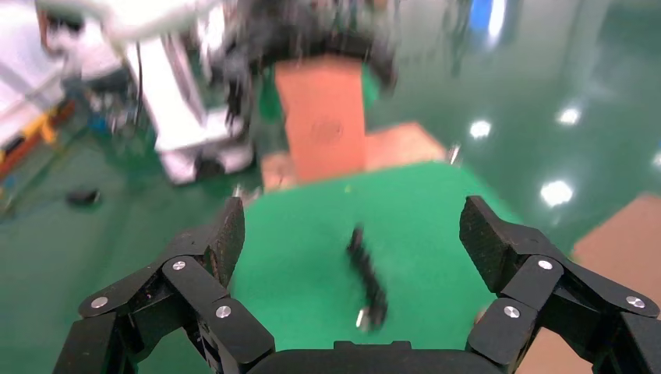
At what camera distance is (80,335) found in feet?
0.243

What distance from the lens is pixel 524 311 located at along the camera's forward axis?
3.14 inches

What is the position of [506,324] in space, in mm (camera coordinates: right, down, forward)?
(39, 30, 76)

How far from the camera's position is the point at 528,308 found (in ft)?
0.265

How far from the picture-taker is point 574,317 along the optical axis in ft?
0.304

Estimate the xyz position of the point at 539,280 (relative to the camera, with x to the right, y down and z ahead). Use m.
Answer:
(0.056, 0.024, 0.091)

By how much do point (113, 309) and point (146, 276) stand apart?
1.3 centimetres

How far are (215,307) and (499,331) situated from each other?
0.066 meters

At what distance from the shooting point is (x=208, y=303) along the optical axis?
8.4cm

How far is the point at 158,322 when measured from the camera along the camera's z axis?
9.5 cm

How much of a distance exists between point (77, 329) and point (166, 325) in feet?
0.081

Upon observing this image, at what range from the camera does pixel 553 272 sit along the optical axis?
94 millimetres

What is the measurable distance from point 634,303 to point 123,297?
13.1 cm

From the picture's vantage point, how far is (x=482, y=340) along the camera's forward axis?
0.072m

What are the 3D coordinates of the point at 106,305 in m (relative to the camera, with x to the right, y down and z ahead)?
(-0.056, 0.029, 0.084)

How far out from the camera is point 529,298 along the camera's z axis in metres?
0.084
